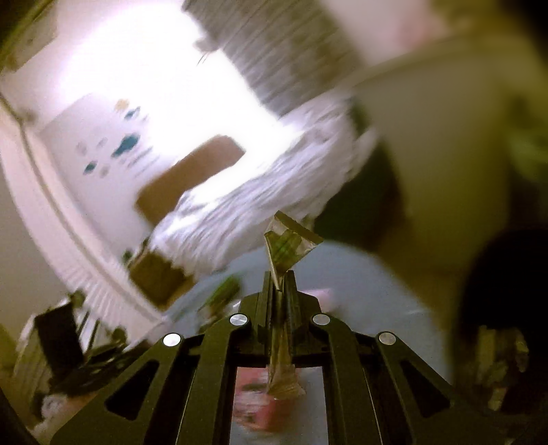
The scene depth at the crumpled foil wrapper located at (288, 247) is 13cm.
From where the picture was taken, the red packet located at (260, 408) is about 14cm away.
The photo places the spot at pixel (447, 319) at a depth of 50cm.
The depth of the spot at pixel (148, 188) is 213cm.
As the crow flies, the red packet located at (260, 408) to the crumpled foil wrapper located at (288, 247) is 16cm.
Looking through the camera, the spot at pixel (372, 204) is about 90cm away.
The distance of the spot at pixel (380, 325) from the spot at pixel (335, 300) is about 7cm.
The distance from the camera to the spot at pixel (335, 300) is 24cm.
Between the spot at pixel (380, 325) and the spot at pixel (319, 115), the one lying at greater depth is the spot at pixel (319, 115).
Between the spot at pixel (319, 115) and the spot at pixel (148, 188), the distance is 198cm.
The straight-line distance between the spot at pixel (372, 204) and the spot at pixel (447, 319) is 60cm.
